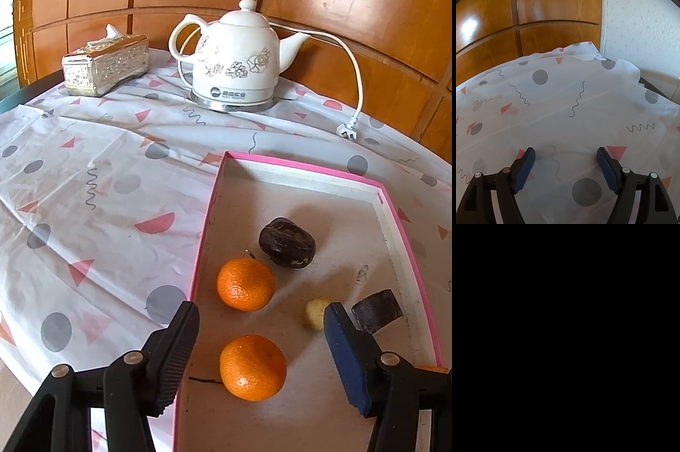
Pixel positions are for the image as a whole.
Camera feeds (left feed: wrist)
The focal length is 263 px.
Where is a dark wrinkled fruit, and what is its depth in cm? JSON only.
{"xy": [287, 242], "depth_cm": 19.4}
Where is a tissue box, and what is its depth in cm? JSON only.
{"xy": [105, 65], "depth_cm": 35.6}
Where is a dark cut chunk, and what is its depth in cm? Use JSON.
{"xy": [376, 310], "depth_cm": 17.2}
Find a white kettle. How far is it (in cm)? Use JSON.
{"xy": [238, 63], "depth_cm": 32.9}
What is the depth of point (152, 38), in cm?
49.2
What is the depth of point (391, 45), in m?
0.334
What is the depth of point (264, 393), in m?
0.127
